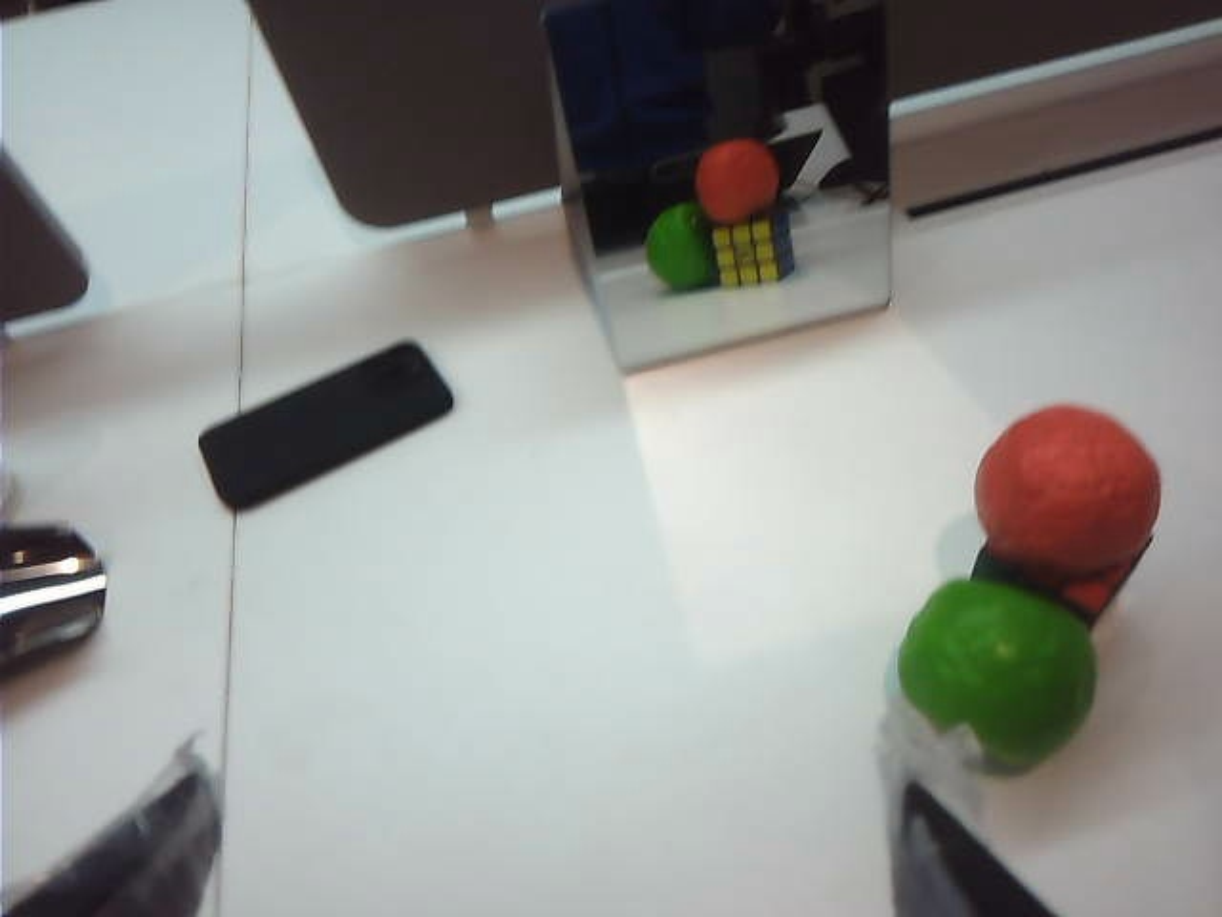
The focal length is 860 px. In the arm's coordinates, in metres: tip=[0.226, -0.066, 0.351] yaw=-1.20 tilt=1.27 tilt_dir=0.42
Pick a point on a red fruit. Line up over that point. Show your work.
Red fruit: pixel (1066, 482)
Spot straight below the gripper: below the image
Gap right in the image ≈ 0.157 m
Gap up in the image ≈ 0.202 m
Image right, in the arm's axes = (cos(yaw), sin(yaw)) = (cos(-1.20), sin(-1.20)) = (0.362, -0.932)
Image up, in the arm's axes = (-sin(yaw), cos(yaw)) = (0.932, 0.362)
Move = gap right × image right + gap up × image up = 0.157 × (0.362, -0.932) + 0.202 × (0.932, 0.362) = (0.245, -0.073) m
Goal = tip + move = (0.226, -0.066) + (0.245, -0.073) = (0.471, -0.139) m
Distance to move = √(0.245² + (-0.073)²) = 0.256 m
Already lined up (within 0.02 m)? 0.256 ≥ 0.02, so no
